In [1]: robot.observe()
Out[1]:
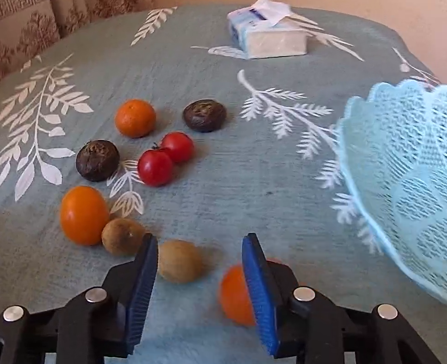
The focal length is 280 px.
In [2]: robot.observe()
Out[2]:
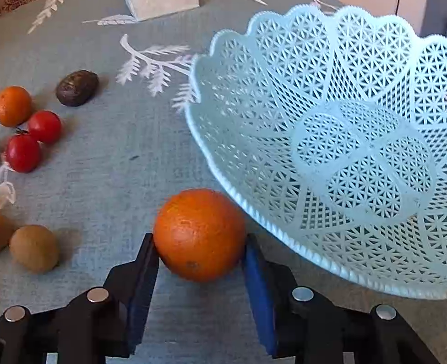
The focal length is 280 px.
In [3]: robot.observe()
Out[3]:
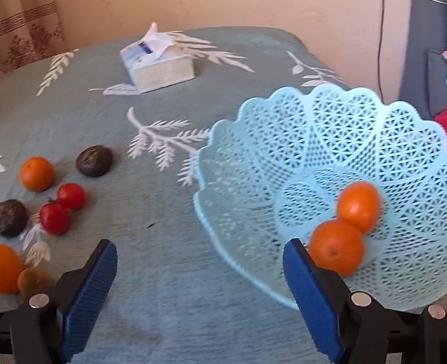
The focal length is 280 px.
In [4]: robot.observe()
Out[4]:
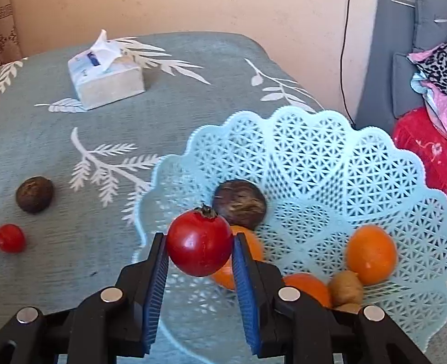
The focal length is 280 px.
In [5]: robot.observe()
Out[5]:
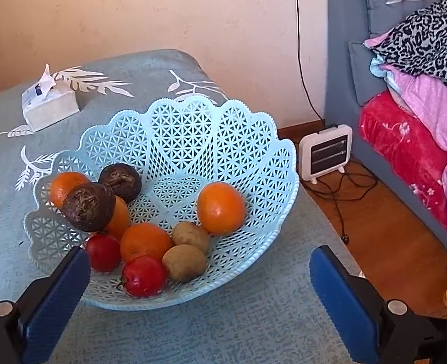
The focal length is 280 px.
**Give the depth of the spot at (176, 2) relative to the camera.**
1.038 meters

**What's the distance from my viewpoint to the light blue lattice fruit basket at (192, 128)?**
0.286 meters

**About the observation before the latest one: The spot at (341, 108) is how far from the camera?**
1.502 meters

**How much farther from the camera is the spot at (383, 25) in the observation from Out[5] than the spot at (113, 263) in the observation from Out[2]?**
1.001 meters

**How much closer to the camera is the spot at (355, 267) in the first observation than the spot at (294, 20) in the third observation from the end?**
0.924 meters

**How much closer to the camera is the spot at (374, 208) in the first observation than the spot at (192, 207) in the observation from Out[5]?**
0.068 meters

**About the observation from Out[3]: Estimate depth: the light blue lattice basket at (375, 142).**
0.243 meters

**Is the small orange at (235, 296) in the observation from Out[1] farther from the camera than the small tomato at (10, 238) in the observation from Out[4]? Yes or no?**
no

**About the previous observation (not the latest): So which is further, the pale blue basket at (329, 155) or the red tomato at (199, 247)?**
the pale blue basket

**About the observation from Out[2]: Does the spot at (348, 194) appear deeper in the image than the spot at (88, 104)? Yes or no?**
no

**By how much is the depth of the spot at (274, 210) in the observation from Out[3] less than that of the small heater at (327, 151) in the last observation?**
1.102 meters

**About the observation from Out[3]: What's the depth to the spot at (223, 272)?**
0.193 meters

